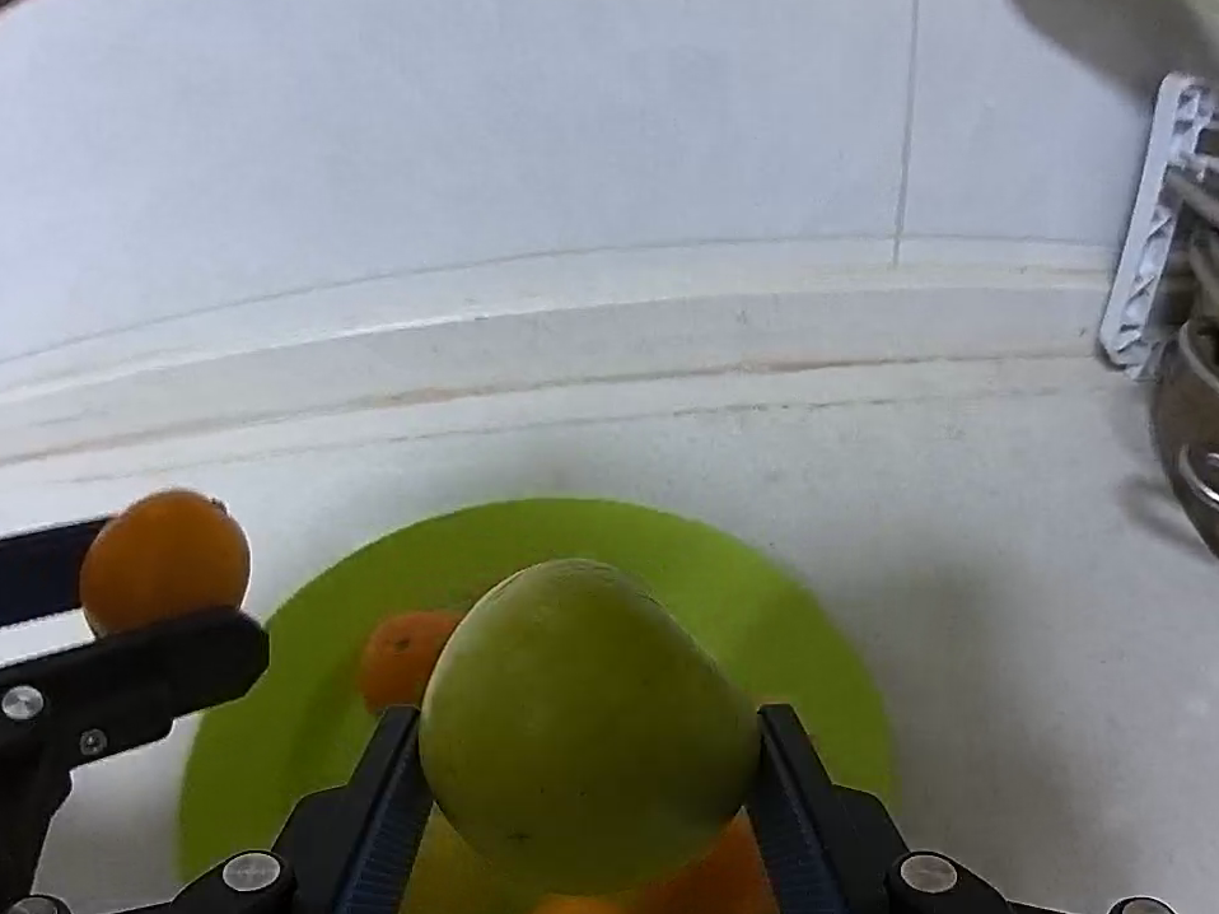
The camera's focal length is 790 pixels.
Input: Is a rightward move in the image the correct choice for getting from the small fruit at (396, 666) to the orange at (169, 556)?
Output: no
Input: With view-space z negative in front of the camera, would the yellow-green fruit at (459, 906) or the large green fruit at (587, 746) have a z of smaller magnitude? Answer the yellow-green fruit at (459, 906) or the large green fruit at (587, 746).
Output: the large green fruit
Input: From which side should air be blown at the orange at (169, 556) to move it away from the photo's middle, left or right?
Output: right
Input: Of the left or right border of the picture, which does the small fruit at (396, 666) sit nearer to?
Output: left
